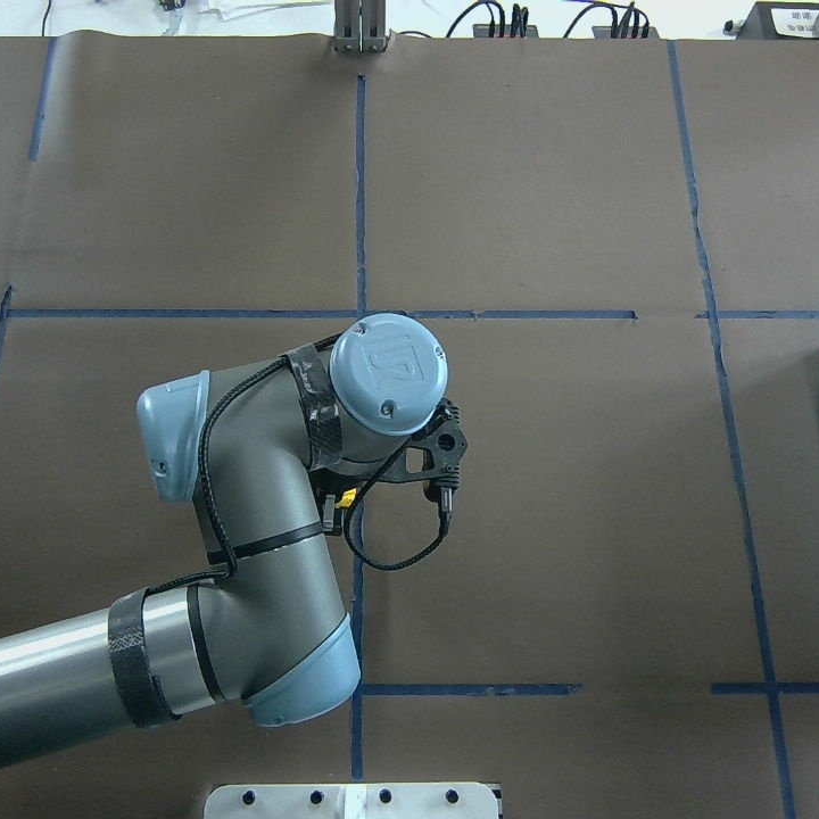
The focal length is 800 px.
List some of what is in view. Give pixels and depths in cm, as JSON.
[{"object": "aluminium frame post", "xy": [347, 19], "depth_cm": 98.4}]
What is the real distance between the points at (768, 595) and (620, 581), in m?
0.15
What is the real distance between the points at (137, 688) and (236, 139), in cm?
71.8
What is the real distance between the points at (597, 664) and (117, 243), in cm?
69.8
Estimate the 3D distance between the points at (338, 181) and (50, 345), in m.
0.39
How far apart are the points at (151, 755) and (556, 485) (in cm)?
47.3
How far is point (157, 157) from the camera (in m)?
0.97
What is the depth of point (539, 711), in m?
0.76
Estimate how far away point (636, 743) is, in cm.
74.2
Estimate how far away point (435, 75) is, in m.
1.02
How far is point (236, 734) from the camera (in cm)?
74.1
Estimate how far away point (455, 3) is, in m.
1.20
